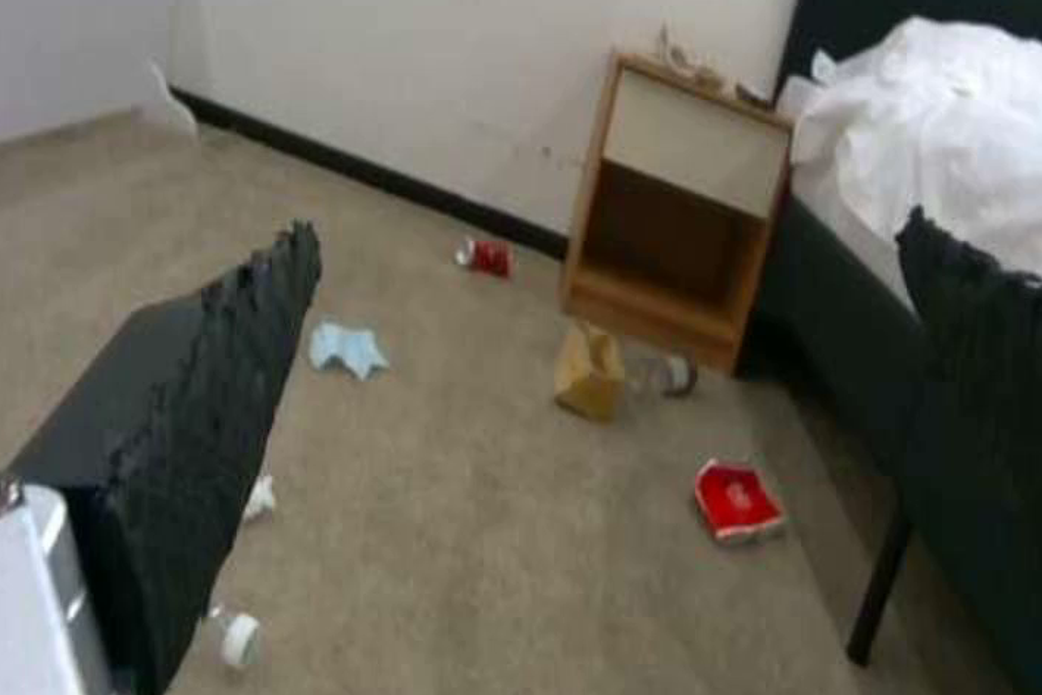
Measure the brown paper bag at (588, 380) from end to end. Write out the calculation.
True size ≈ 15.5 cm
Edge pixels: (579, 412), (603, 330)
Size in the image = √((603 - 579)² + (412 - 330)²) = 85 px
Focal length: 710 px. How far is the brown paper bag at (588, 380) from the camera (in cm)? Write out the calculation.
Depth = focal length × true size / size in the image = 710 × 15.5 / 85 = 129.5 cm
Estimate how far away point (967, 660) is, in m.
0.98
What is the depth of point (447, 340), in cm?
128.1
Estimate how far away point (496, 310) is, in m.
1.45
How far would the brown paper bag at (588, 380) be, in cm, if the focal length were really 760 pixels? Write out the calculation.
Depth = focal length × true size / size in the image = 760 × 15.5 / 85 = 138.6 cm
